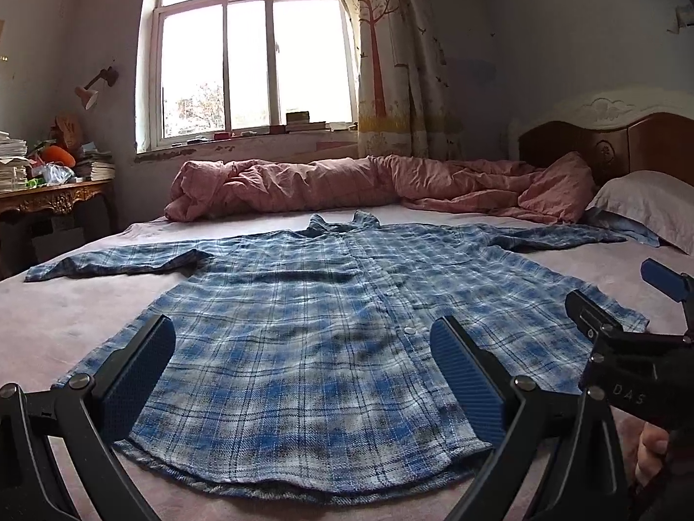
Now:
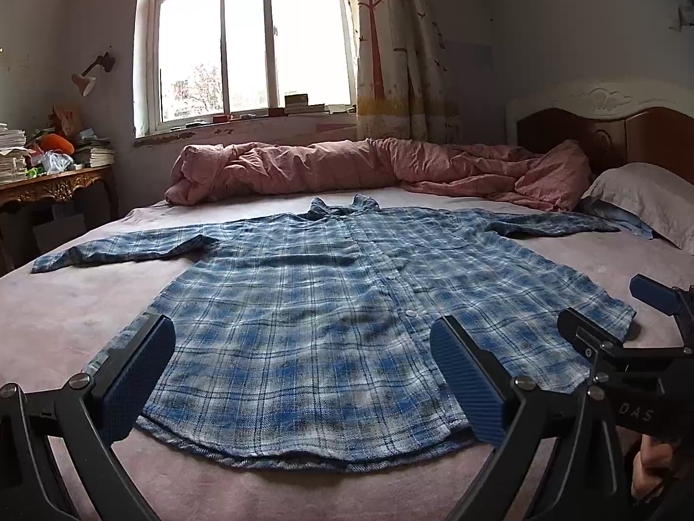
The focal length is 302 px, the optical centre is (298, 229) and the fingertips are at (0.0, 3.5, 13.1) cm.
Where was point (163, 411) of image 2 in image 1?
[136, 427]
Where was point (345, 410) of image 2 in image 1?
[333, 435]
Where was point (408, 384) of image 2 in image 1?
[404, 407]
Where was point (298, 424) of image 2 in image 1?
[279, 449]
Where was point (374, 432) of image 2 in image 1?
[364, 461]
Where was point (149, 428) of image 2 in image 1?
[120, 444]
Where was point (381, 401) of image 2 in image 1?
[374, 426]
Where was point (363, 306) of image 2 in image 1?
[358, 323]
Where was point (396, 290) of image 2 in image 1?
[395, 307]
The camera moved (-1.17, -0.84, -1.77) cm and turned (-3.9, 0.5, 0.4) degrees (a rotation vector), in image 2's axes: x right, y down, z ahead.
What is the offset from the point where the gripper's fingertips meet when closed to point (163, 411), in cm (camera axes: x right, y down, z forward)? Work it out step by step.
In image 1: (136, 427)
Lens distortion: too large to triangulate
Depth by eye ~ 17.5 cm
Right of the camera ~ -9.9 cm
Down from the camera ~ 13.2 cm
Offset = (right, down, depth) - fingertips = (-9.9, 13.2, 17.5) - (0.0, 3.5, 13.1) = (-9.9, 9.7, 4.4) cm
If I closed now, would that point be between the fingertips? no
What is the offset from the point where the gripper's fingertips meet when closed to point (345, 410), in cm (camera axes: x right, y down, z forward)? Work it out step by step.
In image 1: (333, 435)
Lens distortion: too large to triangulate
Depth by eye ~ 18.0 cm
Right of the camera ~ 3.3 cm
Down from the camera ~ 12.5 cm
Offset = (right, down, depth) - fingertips = (3.3, 12.5, 18.0) - (0.0, 3.5, 13.1) = (3.3, 9.0, 4.9) cm
If I closed now, would that point be between the fingertips? no
